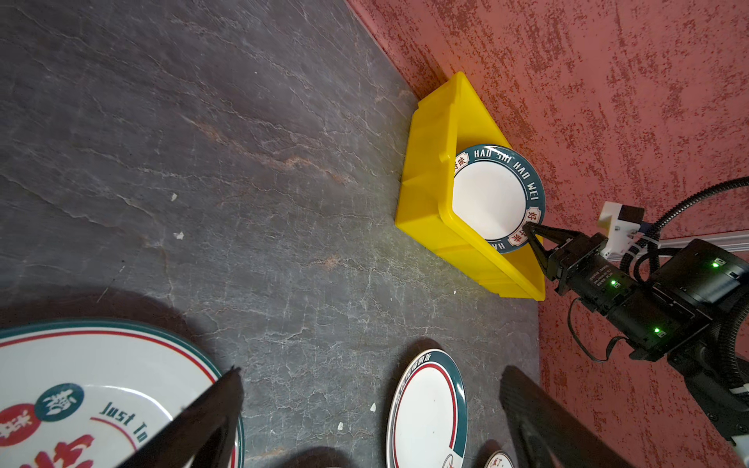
Does reaching the teal-banded plate at [100, 381] mean moving the hand left or right? Answer in a sentence.
From the hand's current position, the teal-banded plate at [100, 381] is to the left.

Work out how far the gripper fingertips are from the yellow plastic bin at [453, 124]. Give it in inches. Reply in plain English.
Distance from the fingertips to the yellow plastic bin at [453, 124]: 14 inches.

Along the gripper's axis, how far is the teal-banded plate at [100, 381] ahead of the jaws? Give it in inches. Answer in a sentence.
Looking down the gripper's axis, the fingertips are behind the teal-banded plate at [100, 381] by 2 inches.

